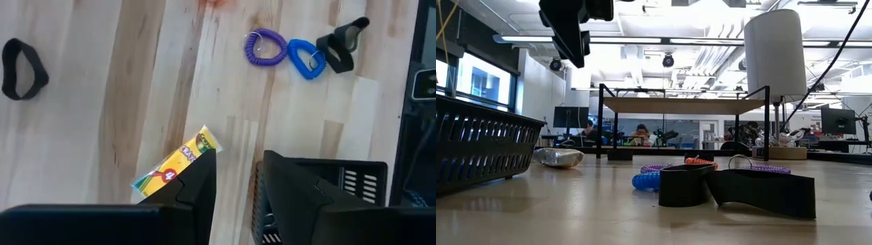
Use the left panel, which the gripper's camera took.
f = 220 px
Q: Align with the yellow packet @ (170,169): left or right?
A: left
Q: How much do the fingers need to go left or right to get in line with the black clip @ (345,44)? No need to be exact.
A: right by 15 cm
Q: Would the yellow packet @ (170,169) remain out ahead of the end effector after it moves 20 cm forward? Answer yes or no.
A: no
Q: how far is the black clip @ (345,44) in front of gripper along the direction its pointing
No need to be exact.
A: 21 cm
